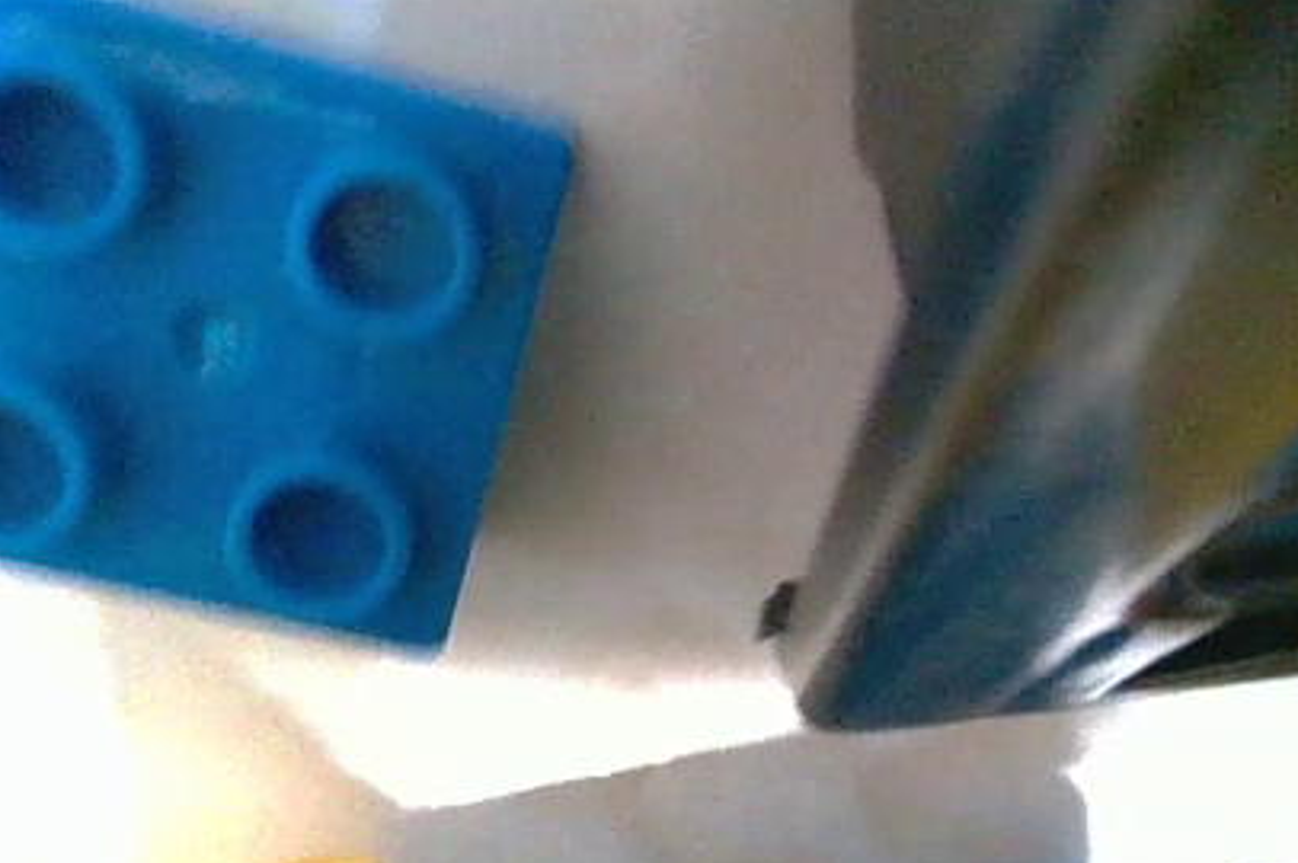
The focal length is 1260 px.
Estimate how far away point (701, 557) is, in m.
0.095
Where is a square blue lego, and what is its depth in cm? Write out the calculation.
Pixel: (215, 279)
Opposite edges: (115, 578), (257, 44)
Span in pixels = √((257 - 115)² + (578 - 44)²) = 553 px
Actual span ≈ 2.9 cm
Depth = focal length × actual span / span in pixels = 1260 × 2.9 / 553 = 6.6 cm
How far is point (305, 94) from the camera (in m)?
0.062
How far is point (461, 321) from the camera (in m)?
0.066
